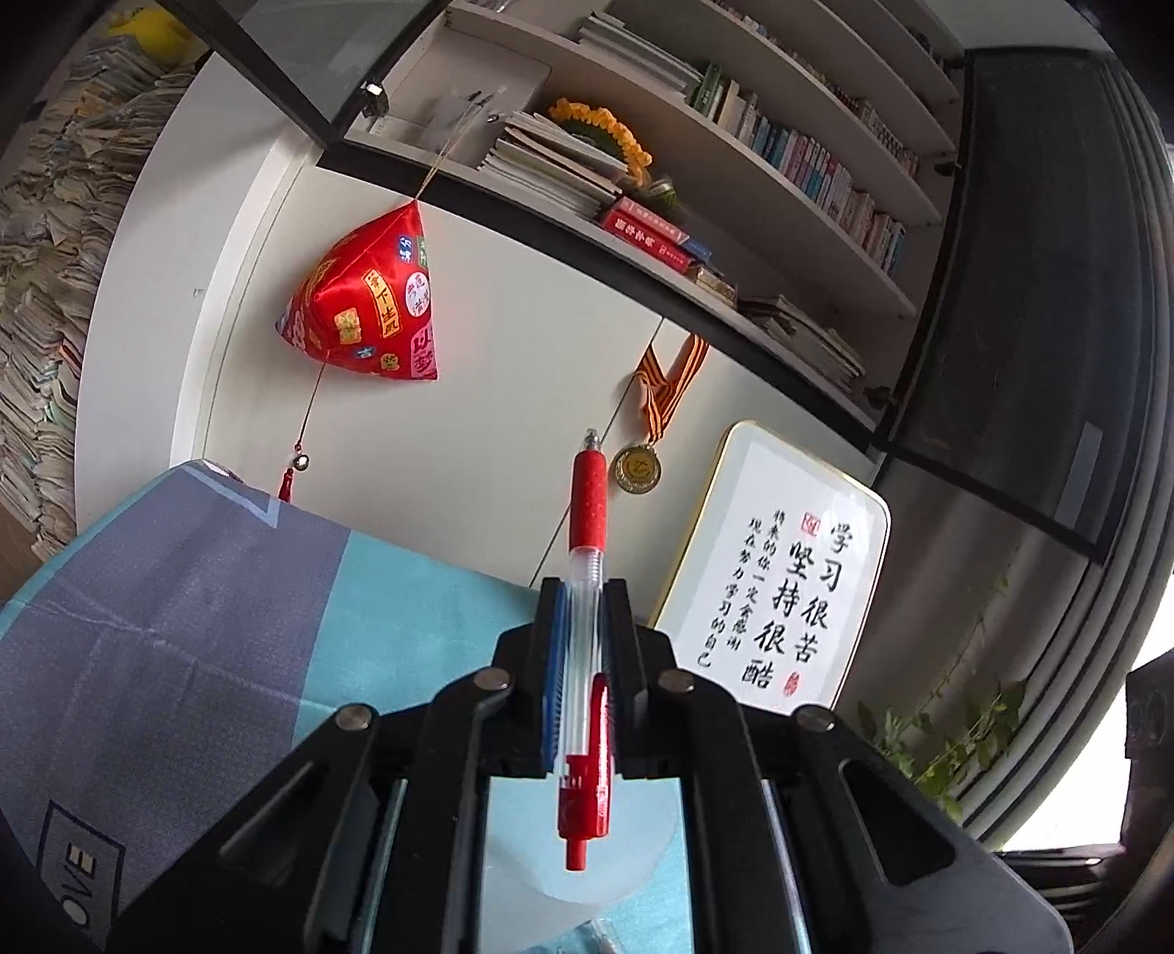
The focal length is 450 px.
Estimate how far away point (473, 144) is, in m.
0.476
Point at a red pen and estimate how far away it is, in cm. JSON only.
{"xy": [585, 730], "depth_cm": 9.8}
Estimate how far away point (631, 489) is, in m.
0.617
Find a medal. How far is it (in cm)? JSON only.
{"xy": [633, 468], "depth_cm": 60.8}
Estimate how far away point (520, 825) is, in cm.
16.6
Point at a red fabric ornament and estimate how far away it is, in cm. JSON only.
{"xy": [360, 312], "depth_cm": 34.3}
